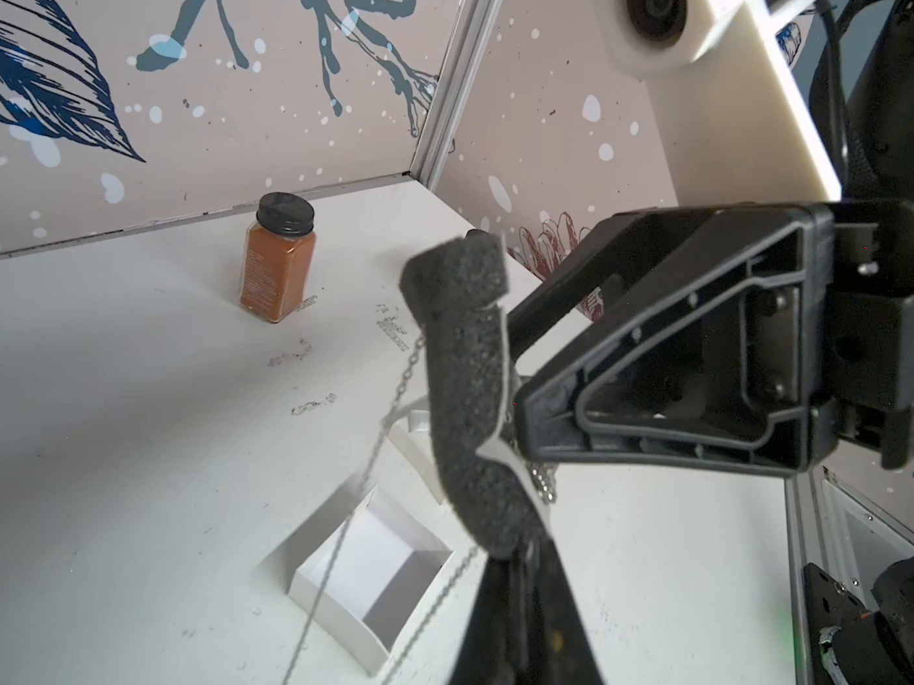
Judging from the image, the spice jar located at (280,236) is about 11 cm long.
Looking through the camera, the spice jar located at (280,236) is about 36 cm away.
